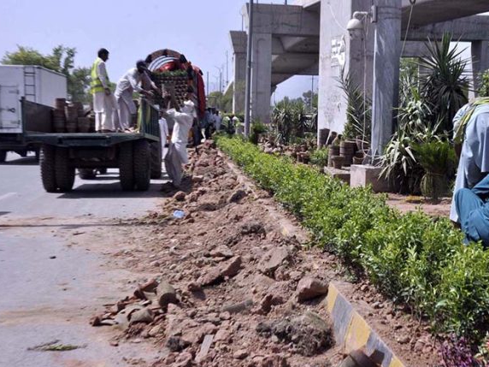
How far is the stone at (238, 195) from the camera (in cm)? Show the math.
Opposite edges: (228, 202), (244, 190)
Real size ~ 32.8 cm
Size in the image = sqrt((244 - 228)**2 + (202 - 190)**2) = 20 px
Focal length ~ 680 px
Distance from the camera = focal length * real size / size in the image = 680 * 32.8 / 20 = 1115.2 cm
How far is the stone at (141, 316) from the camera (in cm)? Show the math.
Opposite edges: (130, 315), (153, 315)
Real size ~ 17.8 cm
Size in the image = 153 - 130 = 23 px
Distance from the camera = focal length * real size / size in the image = 680 * 17.8 / 23 = 526.3 cm
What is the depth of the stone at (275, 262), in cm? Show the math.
Opposite edges: (259, 271), (287, 247)
Real size ~ 32.1 cm
Size in the image = sqrt((287 - 259)**2 + (271 - 247)**2) = 37 px
Distance from the camera = focal length * real size / size in the image = 680 * 32.1 / 37 = 589.9 cm
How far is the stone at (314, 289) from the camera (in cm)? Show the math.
Opposite edges: (296, 289), (328, 289)
Real size ~ 23.5 cm
Size in the image = 328 - 296 = 32 px
Distance from the camera = focal length * real size / size in the image = 680 * 23.5 / 32 = 499.4 cm
